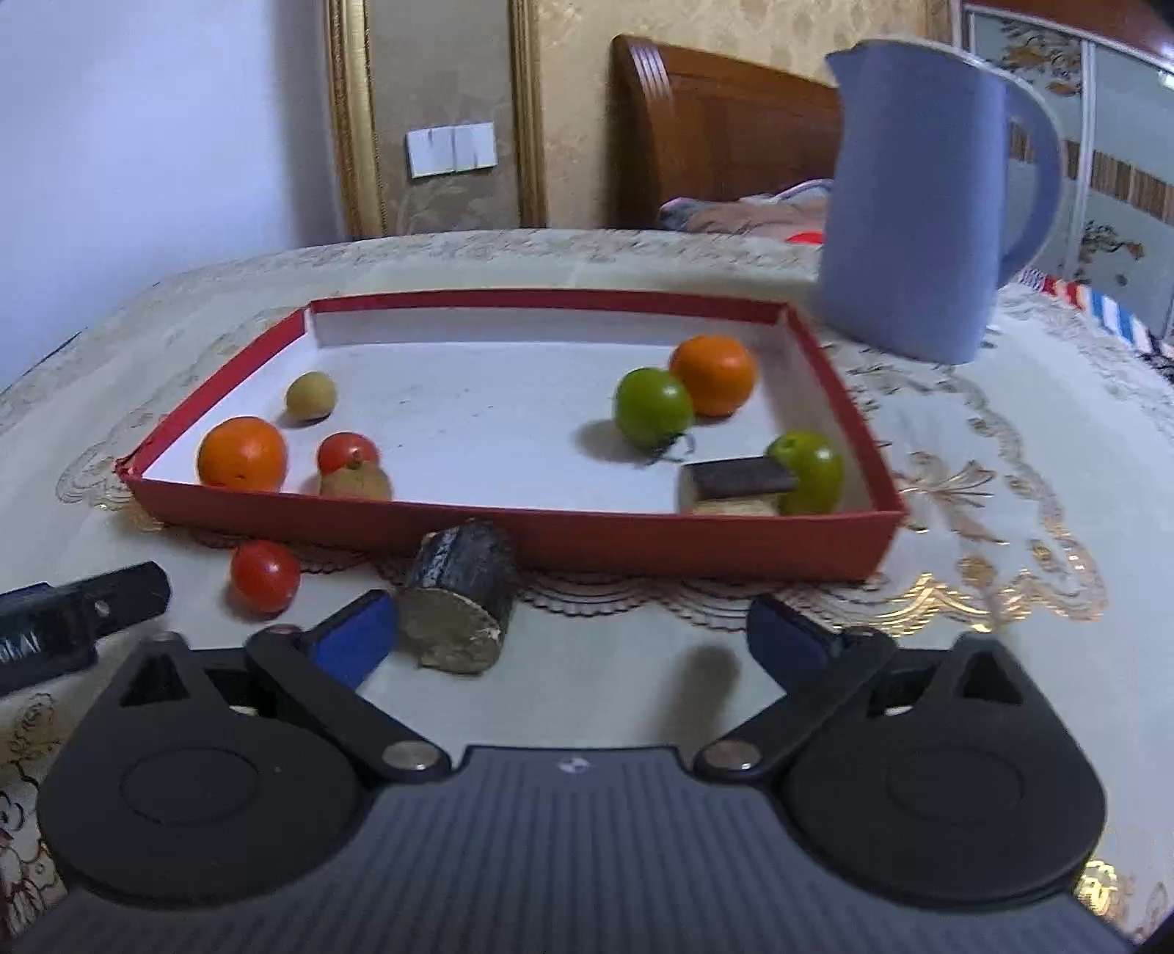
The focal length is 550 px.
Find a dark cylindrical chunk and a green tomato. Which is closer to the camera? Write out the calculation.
Dark cylindrical chunk: pixel (459, 605), depth ~ 14.4 cm
Green tomato: pixel (652, 408), depth ~ 22.5 cm
Depths: 14.4 < 22.5
Answer: dark cylindrical chunk
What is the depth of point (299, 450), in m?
0.252
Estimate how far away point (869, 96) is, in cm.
27.2
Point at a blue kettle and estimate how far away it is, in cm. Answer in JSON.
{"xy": [932, 205], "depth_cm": 27.8}
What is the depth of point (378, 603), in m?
0.118
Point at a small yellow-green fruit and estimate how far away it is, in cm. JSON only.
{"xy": [310, 394], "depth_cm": 26.2}
